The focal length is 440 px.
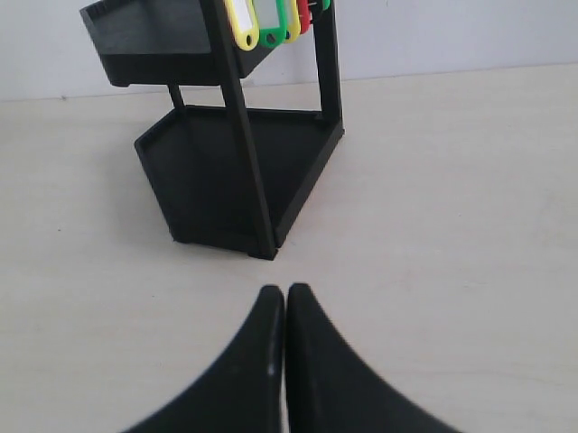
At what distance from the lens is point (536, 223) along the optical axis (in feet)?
1.213

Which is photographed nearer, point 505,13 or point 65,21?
point 505,13

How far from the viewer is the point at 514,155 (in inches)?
17.76

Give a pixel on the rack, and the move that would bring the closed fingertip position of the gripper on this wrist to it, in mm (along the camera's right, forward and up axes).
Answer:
(245, 172), offset (-31, 211, 51)

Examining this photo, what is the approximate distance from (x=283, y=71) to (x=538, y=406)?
1.838ft

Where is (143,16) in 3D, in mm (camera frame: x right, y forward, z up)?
(-132, 412, 167)

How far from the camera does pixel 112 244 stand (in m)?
0.434

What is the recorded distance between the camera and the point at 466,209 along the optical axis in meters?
0.396

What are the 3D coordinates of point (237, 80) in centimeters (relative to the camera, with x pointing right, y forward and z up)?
(-3.1, 28.3, 7.5)

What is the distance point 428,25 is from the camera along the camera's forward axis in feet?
1.970

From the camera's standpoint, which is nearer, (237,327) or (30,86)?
(237,327)

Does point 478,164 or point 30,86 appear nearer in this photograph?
point 478,164

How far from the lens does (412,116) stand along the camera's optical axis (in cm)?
54.9

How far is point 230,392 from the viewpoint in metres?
0.069

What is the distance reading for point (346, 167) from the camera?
482mm

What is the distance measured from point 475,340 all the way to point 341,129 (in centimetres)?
29.7

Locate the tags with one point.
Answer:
(266, 18)

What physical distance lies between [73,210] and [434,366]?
40.2cm

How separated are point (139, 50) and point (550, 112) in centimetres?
44.4
